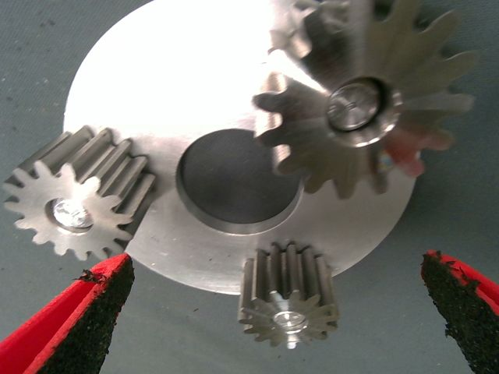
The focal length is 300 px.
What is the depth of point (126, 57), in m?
0.094
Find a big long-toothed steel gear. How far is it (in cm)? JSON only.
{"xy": [355, 97], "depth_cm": 7.1}
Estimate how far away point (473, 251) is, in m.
0.147
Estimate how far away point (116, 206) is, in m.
0.097
